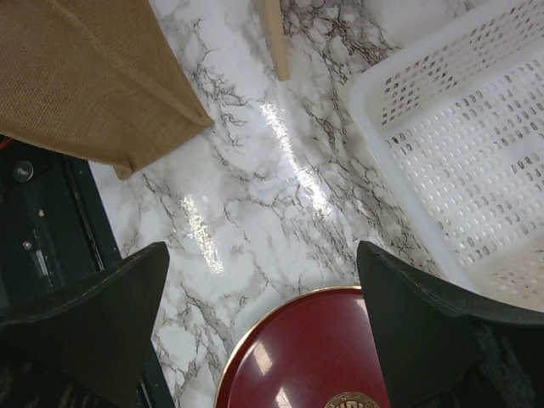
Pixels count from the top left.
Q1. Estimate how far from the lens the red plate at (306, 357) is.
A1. 37.3 centimeters

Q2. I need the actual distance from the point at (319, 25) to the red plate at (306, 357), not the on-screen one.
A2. 41.7 centimeters

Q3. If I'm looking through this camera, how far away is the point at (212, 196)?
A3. 42.2 centimeters

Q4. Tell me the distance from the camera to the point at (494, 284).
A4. 36.4 centimeters

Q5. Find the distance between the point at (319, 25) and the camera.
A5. 44.0 centimeters

